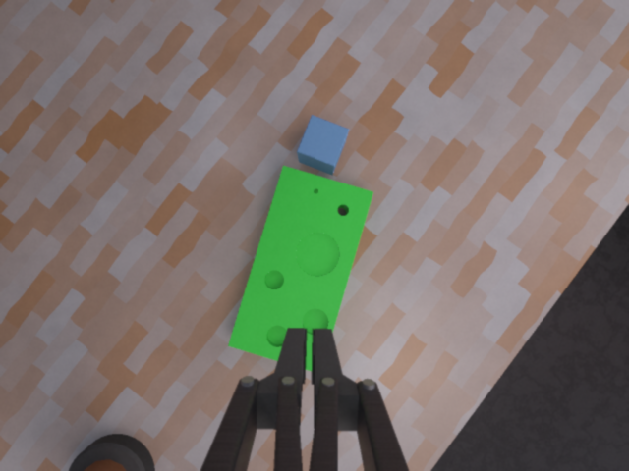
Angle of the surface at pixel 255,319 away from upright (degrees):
90
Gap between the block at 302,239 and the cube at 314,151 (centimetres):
1
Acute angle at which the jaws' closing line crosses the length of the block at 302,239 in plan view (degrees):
75
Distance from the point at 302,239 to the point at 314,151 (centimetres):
10
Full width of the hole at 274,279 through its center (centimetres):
2
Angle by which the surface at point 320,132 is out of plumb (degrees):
90
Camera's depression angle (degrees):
87
